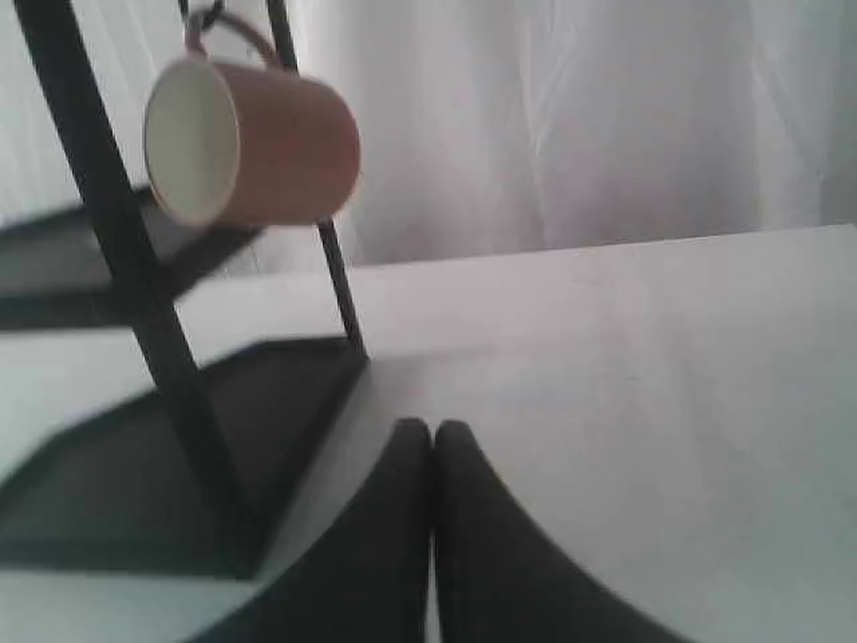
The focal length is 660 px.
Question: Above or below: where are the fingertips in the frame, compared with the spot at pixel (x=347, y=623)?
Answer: Above.

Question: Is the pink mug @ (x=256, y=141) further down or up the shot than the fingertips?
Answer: Up.

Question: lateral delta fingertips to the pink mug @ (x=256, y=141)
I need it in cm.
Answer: Left 8.1 centimeters.

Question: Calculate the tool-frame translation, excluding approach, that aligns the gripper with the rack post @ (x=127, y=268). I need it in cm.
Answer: Left 13.8 centimeters, down 2.6 centimeters.

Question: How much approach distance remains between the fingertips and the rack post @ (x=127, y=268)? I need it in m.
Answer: 0.197 meters.

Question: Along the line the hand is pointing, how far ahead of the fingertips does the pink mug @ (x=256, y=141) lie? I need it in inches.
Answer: 9.1 inches.

